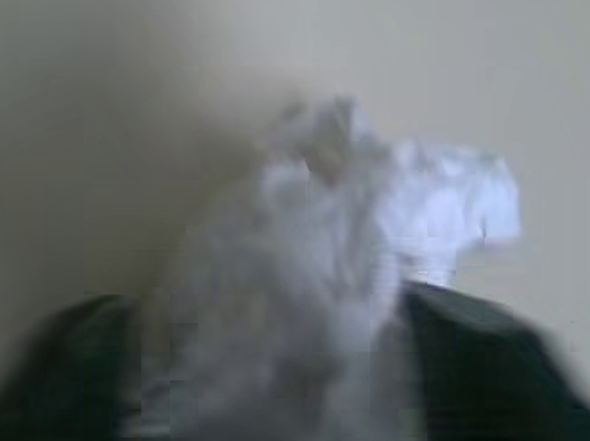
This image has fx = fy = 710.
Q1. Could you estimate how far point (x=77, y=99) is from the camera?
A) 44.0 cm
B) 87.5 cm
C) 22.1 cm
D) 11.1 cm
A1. D

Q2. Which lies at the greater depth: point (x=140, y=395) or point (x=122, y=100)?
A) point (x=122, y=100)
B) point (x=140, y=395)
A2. A

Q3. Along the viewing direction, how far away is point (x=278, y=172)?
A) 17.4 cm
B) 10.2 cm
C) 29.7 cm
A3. B

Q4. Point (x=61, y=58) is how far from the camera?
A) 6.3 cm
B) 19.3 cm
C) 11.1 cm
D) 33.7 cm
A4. C

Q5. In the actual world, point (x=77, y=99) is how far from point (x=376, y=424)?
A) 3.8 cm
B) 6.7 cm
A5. B

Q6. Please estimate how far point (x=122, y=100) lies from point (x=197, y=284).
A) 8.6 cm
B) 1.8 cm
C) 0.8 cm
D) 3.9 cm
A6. D

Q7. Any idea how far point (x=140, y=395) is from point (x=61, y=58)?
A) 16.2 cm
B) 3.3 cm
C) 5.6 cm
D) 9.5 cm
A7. C

